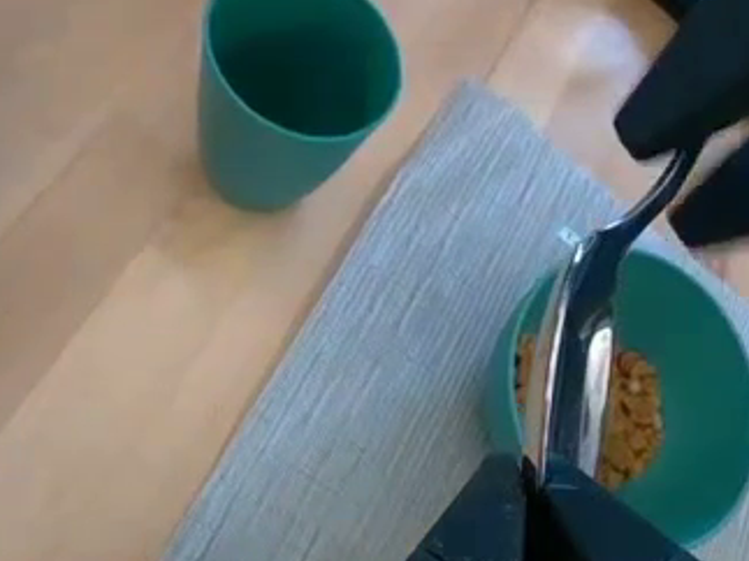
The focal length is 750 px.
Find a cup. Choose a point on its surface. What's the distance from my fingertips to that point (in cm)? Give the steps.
Where the fingertips would meet: pixel (519, 482), depth ≈ 11.0 cm
Cup: pixel (300, 56), depth ≈ 33.6 cm
Ahead = object depth − fingertip depth = 33.6 − 11.0 = 22.6 cm
Right of the fingertips ≈ -7.7 cm
Down from the fingertips ≈ -15.1 cm
Distance = √(ahead² + right² + down²) = √(22.6² + (-7.7)² + (-15.1)²) = 28.2 cm
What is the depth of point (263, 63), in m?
0.338
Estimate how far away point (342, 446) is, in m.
0.366
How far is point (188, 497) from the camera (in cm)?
33.2
